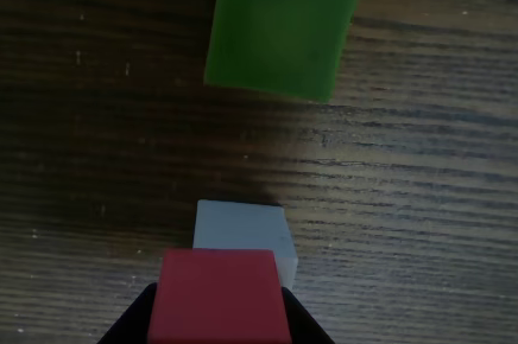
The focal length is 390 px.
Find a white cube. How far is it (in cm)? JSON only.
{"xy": [245, 233], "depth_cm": 10.3}
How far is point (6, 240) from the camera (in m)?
0.121
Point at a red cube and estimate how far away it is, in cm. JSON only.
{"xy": [219, 310], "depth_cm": 7.7}
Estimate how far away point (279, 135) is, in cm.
10.7
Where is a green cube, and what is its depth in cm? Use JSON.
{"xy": [283, 23], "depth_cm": 7.0}
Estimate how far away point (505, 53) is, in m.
0.098
